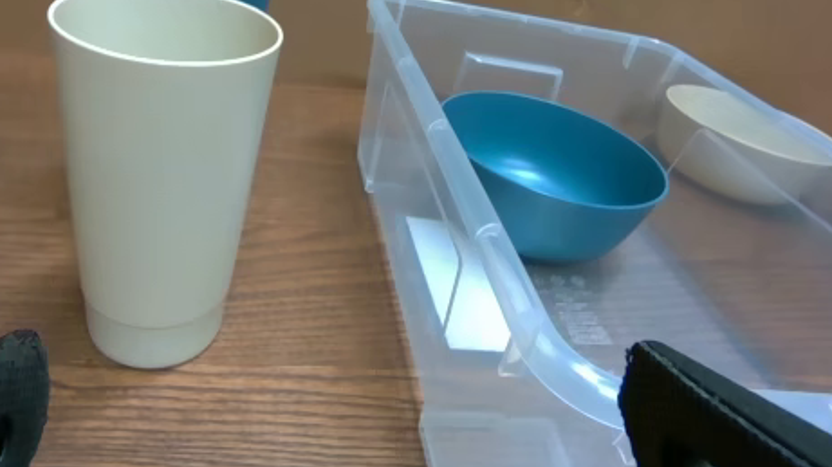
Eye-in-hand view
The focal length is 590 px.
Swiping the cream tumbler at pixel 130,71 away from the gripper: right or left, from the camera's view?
left
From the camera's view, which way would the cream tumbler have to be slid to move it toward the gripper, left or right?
right
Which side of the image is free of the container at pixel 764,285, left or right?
left
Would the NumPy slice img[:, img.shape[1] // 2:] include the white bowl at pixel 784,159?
yes
